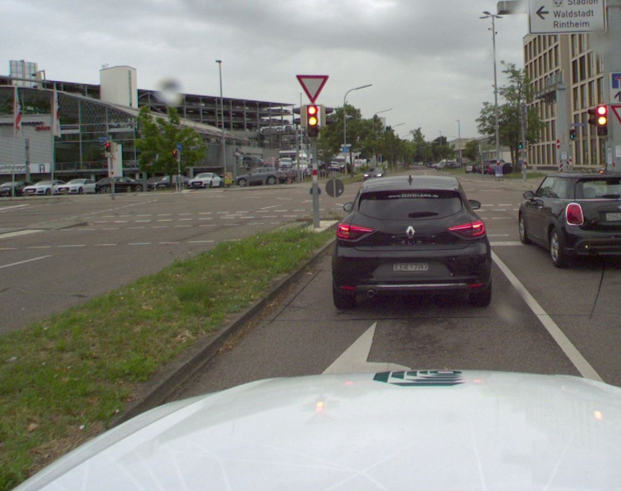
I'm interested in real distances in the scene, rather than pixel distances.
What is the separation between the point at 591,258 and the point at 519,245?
5.93 feet

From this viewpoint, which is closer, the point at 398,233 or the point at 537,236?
the point at 398,233

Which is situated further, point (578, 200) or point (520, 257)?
point (520, 257)

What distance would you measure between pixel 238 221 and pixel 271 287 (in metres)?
11.0

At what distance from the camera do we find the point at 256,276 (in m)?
7.44

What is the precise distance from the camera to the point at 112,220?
20.1 metres

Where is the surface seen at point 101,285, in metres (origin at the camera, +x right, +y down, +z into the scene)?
(-2.72, 0.47, 8.15)

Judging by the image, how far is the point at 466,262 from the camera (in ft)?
17.5

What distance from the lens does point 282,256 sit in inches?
342

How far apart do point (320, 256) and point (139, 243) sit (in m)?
5.38

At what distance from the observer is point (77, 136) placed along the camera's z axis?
64837 millimetres

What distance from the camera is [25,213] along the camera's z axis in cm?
2681

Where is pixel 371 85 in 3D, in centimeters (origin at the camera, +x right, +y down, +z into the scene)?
(611, -1545, 5139)

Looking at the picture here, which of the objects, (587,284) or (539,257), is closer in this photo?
(587,284)

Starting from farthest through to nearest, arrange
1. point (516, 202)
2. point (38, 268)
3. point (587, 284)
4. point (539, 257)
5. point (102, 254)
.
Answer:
point (516, 202), point (102, 254), point (38, 268), point (539, 257), point (587, 284)

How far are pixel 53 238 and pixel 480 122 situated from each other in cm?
4793

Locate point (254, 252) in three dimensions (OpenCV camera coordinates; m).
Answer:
(-0.80, 0.08, 8.92)

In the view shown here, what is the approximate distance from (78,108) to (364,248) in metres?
66.3

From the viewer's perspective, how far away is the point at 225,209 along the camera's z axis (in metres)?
22.4

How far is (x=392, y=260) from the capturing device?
18.1 ft

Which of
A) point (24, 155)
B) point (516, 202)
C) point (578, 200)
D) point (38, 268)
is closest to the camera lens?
point (578, 200)

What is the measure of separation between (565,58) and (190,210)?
214ft

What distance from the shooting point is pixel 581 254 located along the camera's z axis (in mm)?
8311
